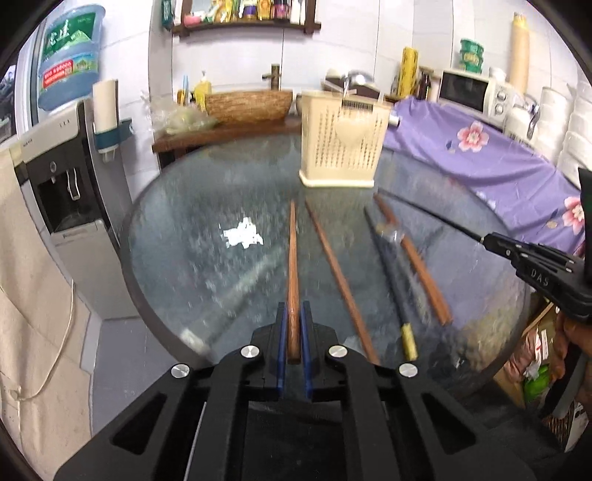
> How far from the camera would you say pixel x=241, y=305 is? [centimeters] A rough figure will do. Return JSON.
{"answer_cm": 19}
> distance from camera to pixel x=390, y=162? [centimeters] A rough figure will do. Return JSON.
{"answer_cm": 54}
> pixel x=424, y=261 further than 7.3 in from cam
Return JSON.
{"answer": true}
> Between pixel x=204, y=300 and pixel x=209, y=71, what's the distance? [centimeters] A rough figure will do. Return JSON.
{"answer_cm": 125}
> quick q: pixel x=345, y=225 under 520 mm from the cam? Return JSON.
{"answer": true}
